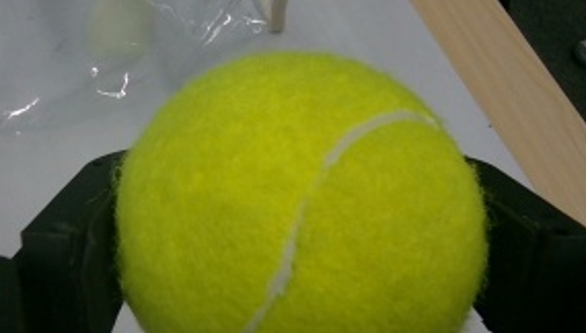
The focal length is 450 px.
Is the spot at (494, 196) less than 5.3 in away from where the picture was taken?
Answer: Yes
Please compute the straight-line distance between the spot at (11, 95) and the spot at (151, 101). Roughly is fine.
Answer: About 4 in
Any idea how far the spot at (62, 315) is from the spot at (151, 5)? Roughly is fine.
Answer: About 12 in
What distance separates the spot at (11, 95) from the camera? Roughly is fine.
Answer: About 11 in
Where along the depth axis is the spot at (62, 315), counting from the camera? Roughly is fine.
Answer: About 3 in
